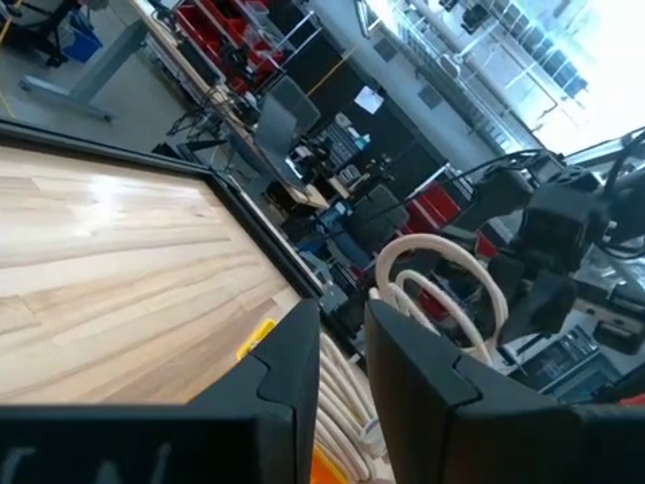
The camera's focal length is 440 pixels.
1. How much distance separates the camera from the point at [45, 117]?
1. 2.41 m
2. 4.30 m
1
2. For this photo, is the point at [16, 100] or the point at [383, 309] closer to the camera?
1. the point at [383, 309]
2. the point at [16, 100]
1
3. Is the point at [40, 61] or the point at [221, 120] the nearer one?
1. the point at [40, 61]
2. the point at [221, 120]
2
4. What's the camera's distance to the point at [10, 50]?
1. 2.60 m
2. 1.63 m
1
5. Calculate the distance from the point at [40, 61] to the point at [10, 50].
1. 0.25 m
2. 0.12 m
1
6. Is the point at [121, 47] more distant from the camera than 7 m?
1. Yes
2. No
2
